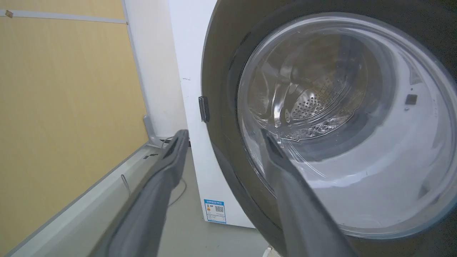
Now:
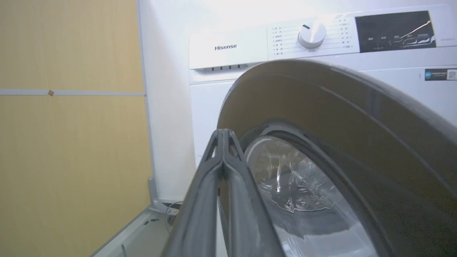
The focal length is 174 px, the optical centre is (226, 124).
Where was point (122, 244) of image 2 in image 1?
[122, 175]
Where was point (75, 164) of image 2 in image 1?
[57, 97]
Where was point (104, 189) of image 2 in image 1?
[95, 125]
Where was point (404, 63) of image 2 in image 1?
out of view
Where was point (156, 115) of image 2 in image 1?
[142, 47]
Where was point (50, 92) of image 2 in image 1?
[8, 13]
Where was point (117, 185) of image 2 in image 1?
[110, 121]
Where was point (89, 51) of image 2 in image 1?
out of view
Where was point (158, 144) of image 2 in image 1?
[148, 80]
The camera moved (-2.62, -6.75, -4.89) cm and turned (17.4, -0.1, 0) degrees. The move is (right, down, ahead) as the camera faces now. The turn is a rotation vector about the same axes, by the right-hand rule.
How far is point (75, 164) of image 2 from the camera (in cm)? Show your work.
In image 1: (57, 97)
Lens distortion: too large to triangulate
Depth by eye ≈ 68.4 cm
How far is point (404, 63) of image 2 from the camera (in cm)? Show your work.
In image 1: out of view, so can't triangulate
Depth by eye ≈ 34.8 cm
